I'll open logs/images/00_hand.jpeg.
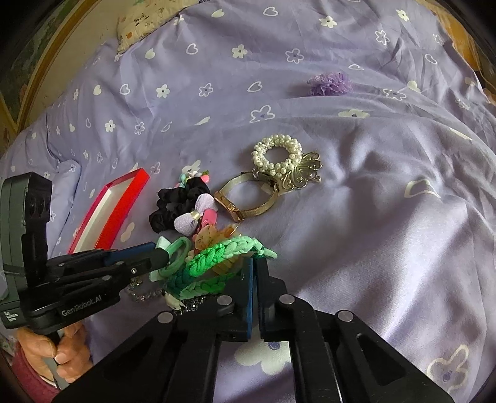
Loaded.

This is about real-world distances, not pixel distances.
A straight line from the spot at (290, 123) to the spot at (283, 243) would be 164 millimeters long.
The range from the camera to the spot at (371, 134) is 157 millimeters.
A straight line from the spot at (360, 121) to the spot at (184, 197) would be 218 millimeters long.
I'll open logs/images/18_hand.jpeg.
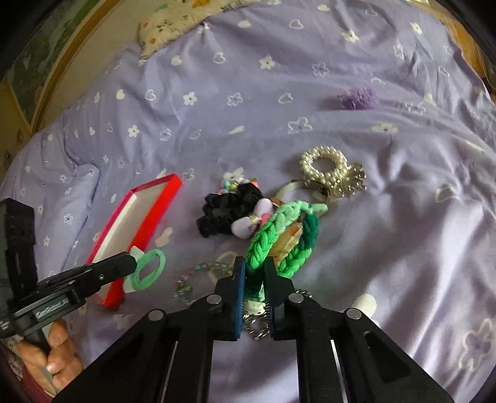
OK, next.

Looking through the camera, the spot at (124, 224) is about 394 millimeters away.
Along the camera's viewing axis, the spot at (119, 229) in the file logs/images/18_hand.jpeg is 388 millimeters out.
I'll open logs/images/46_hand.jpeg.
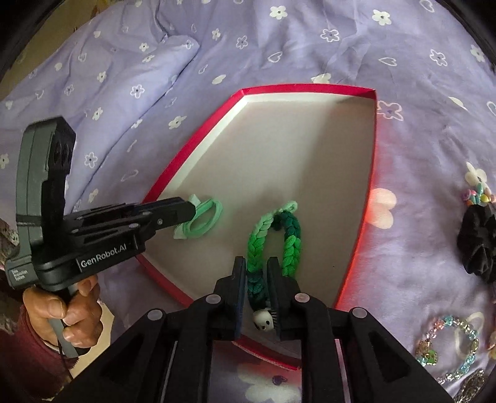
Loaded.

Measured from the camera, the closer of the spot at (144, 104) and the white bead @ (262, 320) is the white bead @ (262, 320).
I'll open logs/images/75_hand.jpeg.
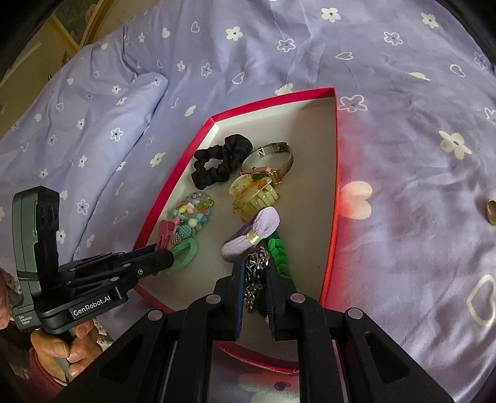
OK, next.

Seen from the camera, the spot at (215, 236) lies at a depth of 182 millimeters.
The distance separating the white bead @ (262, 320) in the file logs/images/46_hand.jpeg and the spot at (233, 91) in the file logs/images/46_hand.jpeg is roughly 373 millimeters.
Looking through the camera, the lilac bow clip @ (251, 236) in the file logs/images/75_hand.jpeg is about 125 millimeters away.
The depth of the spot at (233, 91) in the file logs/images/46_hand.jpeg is 316 millimeters.
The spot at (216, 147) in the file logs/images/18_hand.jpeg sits 376 millimeters from the camera.
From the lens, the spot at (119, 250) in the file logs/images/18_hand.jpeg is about 325 millimeters away.
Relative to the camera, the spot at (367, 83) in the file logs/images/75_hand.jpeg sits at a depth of 190 millimeters.
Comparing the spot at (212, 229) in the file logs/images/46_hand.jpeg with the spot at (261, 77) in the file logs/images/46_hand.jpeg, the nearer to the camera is the spot at (212, 229) in the file logs/images/46_hand.jpeg.
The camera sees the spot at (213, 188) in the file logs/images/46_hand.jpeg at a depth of 201 millimeters.
